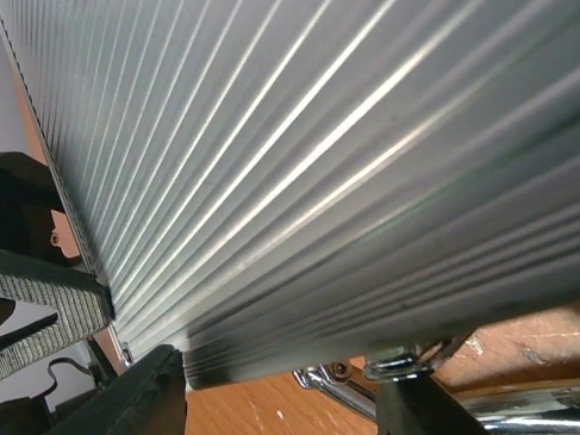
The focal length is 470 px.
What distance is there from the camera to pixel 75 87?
4.84 inches

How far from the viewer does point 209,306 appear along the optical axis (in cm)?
10.0

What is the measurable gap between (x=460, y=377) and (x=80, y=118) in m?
0.123

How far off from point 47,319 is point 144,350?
38 mm

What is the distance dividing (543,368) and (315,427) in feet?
0.372

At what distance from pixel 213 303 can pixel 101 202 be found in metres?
0.053

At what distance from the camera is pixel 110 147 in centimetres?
11.6

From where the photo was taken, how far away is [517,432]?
10.5 cm

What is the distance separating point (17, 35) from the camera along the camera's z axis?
156mm

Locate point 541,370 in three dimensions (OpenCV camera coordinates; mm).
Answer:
(55, 33, 103)

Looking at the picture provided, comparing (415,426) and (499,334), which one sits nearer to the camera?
(415,426)

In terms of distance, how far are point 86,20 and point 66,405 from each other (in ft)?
1.660

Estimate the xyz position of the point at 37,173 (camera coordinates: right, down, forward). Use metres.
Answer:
(-0.103, -0.018, 0.185)

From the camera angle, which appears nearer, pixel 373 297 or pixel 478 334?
pixel 373 297

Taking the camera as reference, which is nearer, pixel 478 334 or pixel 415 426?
pixel 415 426

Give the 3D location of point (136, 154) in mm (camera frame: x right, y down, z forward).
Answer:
(-35, -15, 106)

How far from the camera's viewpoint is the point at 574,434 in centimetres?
9.5

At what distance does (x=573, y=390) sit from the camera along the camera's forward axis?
0.313 feet

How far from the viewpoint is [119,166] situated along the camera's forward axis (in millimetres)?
115

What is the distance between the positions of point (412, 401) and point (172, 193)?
0.061m

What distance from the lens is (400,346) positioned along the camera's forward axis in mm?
75

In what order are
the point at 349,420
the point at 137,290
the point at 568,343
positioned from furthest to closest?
the point at 349,420
the point at 137,290
the point at 568,343

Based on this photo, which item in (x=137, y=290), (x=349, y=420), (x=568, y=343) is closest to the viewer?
(x=568, y=343)
